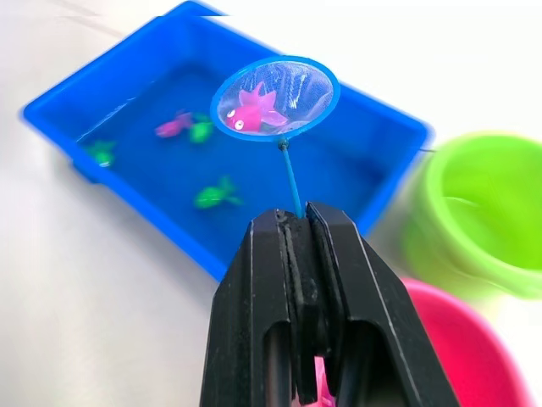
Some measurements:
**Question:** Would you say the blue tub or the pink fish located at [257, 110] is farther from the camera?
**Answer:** Between the blue tub and the pink fish located at [257, 110], the one lying at greater depth is the blue tub.

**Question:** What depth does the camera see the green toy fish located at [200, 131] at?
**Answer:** Measured from the camera, the green toy fish located at [200, 131] is 30.9 centimeters away.

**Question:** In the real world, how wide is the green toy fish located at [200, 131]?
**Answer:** The green toy fish located at [200, 131] has a width of 2.1 centimeters.

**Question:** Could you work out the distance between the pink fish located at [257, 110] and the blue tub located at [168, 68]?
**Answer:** The real-world distance between the pink fish located at [257, 110] and the blue tub located at [168, 68] is approximately 20.6 centimeters.

